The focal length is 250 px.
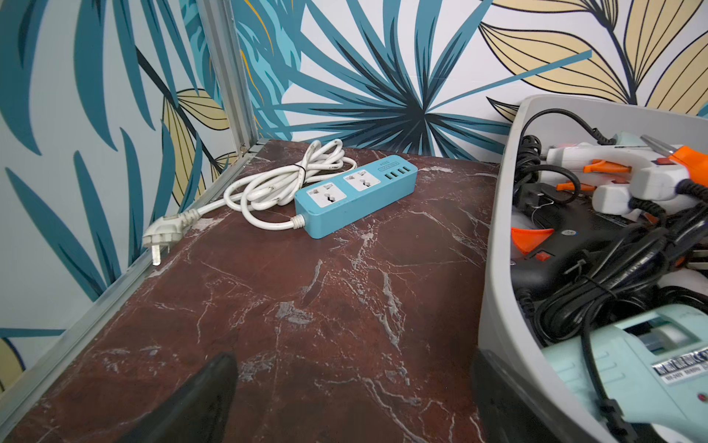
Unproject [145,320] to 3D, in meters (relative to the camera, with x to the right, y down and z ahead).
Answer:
(-0.165, 0.074, 0.197)

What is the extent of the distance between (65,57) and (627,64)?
0.63 meters

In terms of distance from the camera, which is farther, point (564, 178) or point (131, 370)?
point (564, 178)

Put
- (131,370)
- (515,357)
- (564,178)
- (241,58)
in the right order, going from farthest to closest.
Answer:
(241,58) → (564,178) → (131,370) → (515,357)

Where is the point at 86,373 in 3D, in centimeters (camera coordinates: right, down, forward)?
(-18.3, 9.7, 16.9)

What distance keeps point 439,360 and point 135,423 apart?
0.20 metres

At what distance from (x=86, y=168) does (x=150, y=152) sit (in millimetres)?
72

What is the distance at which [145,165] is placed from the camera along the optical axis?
11.62 inches

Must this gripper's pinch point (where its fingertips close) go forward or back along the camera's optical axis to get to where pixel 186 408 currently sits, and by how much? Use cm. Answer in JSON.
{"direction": "back", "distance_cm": 2.8}

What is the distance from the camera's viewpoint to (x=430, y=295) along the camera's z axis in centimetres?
22.1

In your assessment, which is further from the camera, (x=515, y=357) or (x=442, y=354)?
(x=442, y=354)

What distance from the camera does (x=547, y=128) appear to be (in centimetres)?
37.5

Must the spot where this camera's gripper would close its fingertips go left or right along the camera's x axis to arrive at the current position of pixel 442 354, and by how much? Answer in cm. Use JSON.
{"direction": "right", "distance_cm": 6.7}

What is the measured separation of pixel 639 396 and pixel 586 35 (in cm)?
39.9

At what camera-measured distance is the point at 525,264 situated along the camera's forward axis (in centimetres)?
19.6

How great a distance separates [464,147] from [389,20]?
21.9 cm

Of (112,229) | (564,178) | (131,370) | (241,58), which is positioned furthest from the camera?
(241,58)

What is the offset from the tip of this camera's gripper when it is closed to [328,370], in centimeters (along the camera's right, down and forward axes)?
(-1.8, 4.9, 8.0)

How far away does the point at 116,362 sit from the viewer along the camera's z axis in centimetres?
17.4

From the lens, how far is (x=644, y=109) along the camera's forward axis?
0.33 meters

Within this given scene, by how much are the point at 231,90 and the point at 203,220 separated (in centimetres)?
23.7

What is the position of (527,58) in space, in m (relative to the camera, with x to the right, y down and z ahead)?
(0.244, -0.213, 0.347)

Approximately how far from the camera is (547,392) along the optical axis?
0.09 metres

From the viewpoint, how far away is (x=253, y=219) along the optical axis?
10.19 inches

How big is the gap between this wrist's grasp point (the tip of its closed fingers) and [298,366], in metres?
0.10

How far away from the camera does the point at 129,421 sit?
0.15m

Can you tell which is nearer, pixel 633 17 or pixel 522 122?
pixel 522 122
